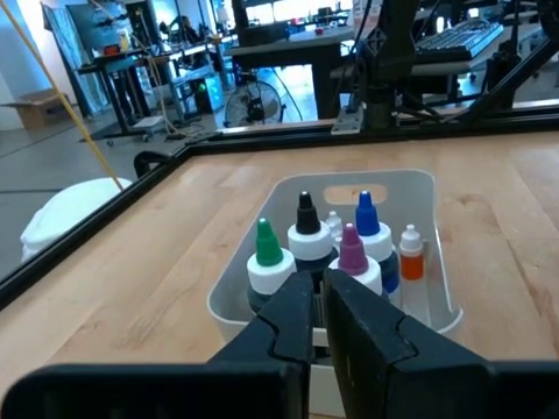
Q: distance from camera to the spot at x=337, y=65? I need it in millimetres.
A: 1008 mm.
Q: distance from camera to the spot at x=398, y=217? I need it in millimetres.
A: 344 mm.
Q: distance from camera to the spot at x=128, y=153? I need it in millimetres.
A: 4007 mm.
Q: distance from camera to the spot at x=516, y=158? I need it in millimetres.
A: 503 mm.
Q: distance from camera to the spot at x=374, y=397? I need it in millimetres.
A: 67 mm.
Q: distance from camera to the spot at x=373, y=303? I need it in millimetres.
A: 81 mm.
